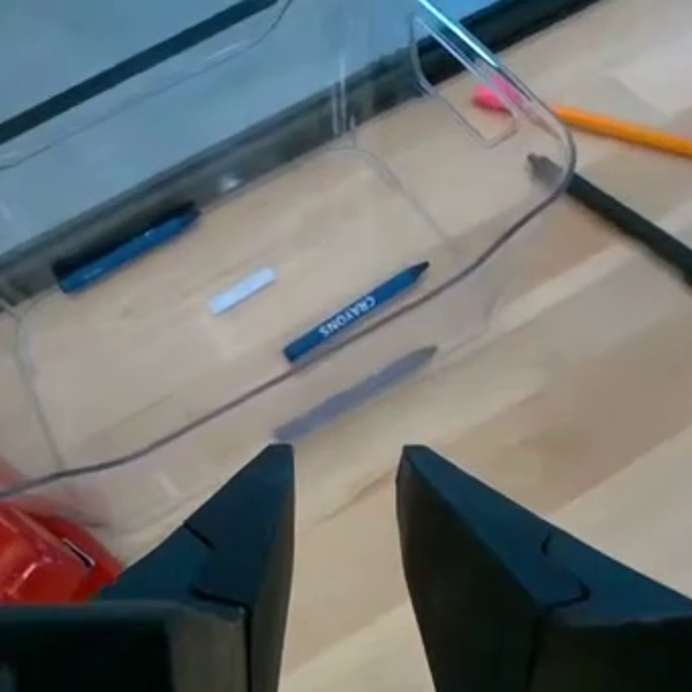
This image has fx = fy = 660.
Q1. If you edit the photo so the orange pencil at column 624, row 130 and the red stapler at column 27, row 557 trade places, would the red stapler at column 27, row 557 then be on the left or right of the orange pencil at column 624, row 130?
A1. right

Q2. If you stood behind the lens, would the blue crayon at column 392, row 287 be on your right compared to the orange pencil at column 624, row 130?
A2. no

Q3. If the pen at column 130, row 246 were pushed directly toward the centre of the photo, which way would it move in the image, right or left?
A3. right

Q4. Rotate the picture 270 degrees clockwise. Does the blue crayon at column 392, row 287 end up below or above the red stapler at column 27, row 557?
A4. above

Q5. If the picture were mirrored top-to-bottom, would the blue crayon at column 392, row 287 then sit nearer the bottom edge than the orange pencil at column 624, row 130?
A5. no

